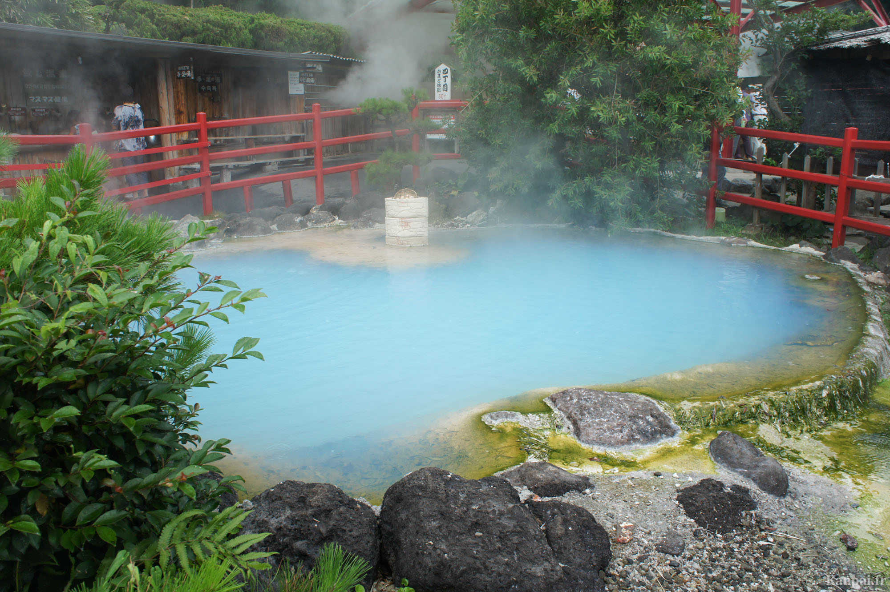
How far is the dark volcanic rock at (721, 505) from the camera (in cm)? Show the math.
Edge pixels: (689, 486), (731, 530)
Actual size ≈ 29.6 cm
Size in pixels = sqrt((731 - 689)^2 + (530 - 486)^2) = 61 px
Focal length ≈ 670 px
Distance from the camera = focal length * actual size / size in pixels = 670 * 29.6 / 61 = 325.1 cm
